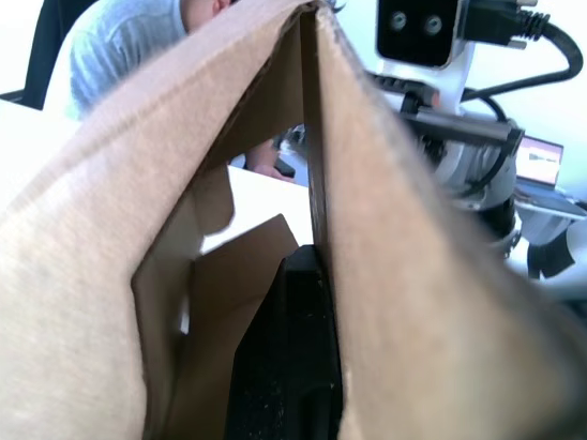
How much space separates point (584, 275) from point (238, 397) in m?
0.380

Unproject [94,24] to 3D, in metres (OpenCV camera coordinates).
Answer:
(-0.383, -0.378, 0.800)

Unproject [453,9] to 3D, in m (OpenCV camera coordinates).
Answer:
(0.069, -0.090, 0.183)

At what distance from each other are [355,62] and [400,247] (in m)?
0.027

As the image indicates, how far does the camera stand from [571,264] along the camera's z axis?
0.356m

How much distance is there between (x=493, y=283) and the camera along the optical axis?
0.047 meters

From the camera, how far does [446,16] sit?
0.609 feet

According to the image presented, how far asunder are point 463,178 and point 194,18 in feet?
2.585

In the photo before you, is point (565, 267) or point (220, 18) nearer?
point (220, 18)

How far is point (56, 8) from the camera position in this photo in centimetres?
88.9

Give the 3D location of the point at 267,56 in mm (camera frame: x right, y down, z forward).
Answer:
(-4, -22, 58)

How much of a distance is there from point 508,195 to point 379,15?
0.591 feet

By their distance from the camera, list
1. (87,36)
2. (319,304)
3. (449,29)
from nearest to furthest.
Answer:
(319,304) → (449,29) → (87,36)

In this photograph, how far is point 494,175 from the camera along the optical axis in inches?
11.41

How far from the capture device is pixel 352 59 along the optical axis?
61 mm

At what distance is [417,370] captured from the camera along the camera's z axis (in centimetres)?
4.9

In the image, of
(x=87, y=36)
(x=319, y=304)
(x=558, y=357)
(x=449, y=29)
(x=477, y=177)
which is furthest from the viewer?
(x=87, y=36)

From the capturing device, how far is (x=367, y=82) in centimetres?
6.0

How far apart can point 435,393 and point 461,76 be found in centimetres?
18.2

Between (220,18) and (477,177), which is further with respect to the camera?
(477,177)

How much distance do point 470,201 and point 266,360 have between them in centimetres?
27.4

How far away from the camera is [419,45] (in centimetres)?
19.4

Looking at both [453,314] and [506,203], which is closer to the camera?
[453,314]
